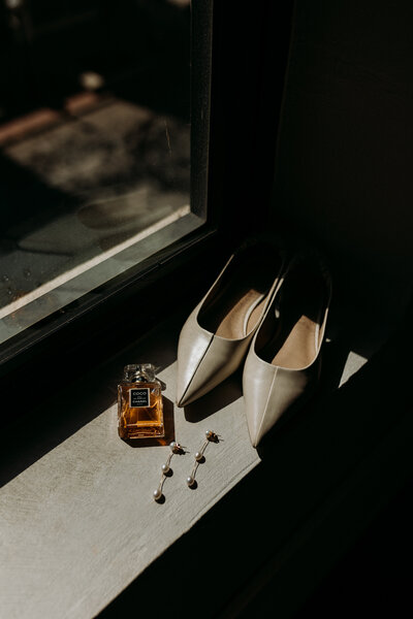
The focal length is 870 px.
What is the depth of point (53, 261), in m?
1.01
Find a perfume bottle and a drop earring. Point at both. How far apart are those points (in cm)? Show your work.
Perfume bottle: pixel (139, 403), depth ≈ 90.9 cm
Drop earring: pixel (166, 469), depth ≈ 88.5 cm
Offset in the image plane ≈ 7.1 cm
Depth offset = 90.9 − 88.5 = 2.4 cm
Distance = √(offset in the image plane² + depth offset²) = √(7.1² + 2.4²) = 7.5 cm
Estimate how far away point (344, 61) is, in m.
0.90
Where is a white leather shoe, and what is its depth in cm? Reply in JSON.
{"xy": [286, 347], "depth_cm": 98.8}
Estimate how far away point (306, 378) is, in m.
0.91
